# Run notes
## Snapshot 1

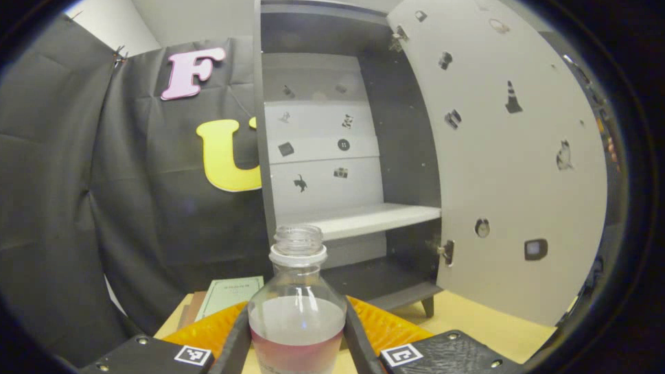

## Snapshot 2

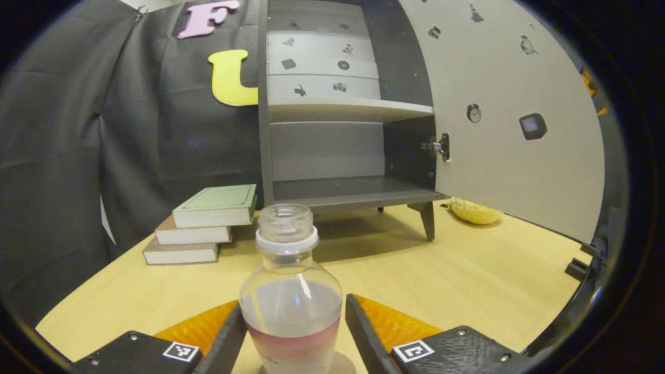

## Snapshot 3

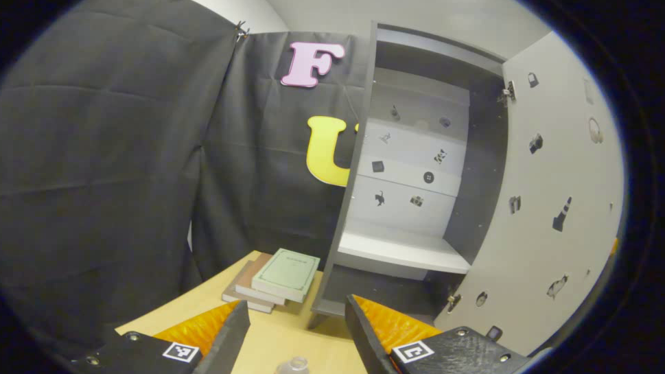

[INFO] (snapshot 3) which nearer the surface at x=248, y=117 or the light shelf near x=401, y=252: The light shelf near x=401, y=252
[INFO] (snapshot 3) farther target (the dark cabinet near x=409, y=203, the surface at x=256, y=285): The dark cabinet near x=409, y=203
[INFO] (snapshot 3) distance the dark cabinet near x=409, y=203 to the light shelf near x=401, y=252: 27 centimeters
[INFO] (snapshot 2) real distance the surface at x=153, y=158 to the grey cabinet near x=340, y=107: 75 centimeters
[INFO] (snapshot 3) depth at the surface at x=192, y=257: 98 centimeters
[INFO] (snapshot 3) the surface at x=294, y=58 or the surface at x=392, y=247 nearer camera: The surface at x=392, y=247
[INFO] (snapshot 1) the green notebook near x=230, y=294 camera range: 50 centimeters
